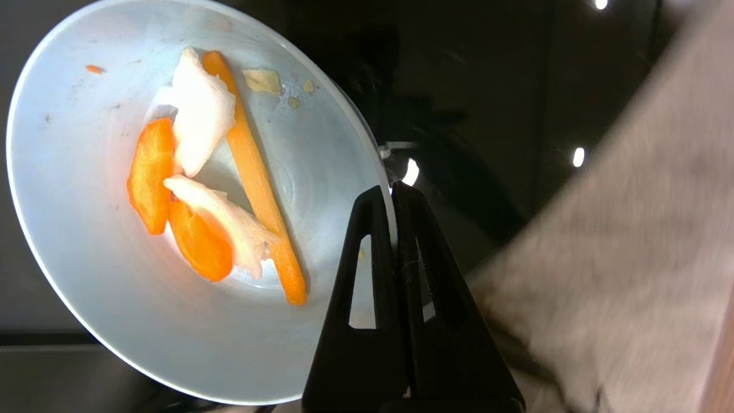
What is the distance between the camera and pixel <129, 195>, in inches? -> It's roughly 6.1 in from the lens.
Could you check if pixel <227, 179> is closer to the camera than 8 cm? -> No.
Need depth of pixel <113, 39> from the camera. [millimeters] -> 122 mm or so.
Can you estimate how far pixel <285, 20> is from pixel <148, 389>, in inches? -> Looks like 10.9 in.
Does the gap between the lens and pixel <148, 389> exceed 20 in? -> No.
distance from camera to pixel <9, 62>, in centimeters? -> Approximately 22.8 cm.
